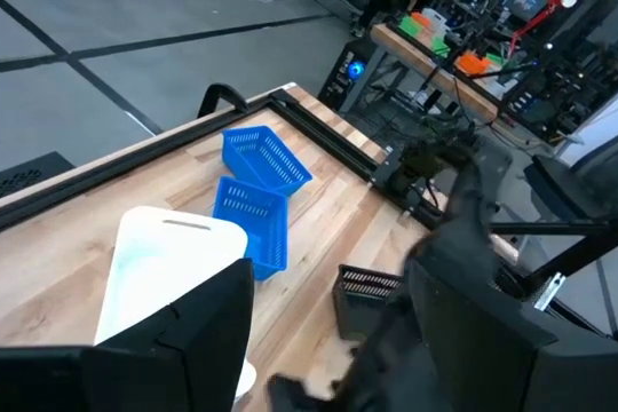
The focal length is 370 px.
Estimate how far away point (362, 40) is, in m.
2.783
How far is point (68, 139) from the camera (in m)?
1.592
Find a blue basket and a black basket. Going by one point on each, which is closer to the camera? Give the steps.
Blue basket: pixel (260, 159), depth ≈ 73.4 cm
Black basket: pixel (364, 287), depth ≈ 62.2 cm
Compare the depths: 62.2 < 73.4
Closer: black basket
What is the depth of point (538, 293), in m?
0.788
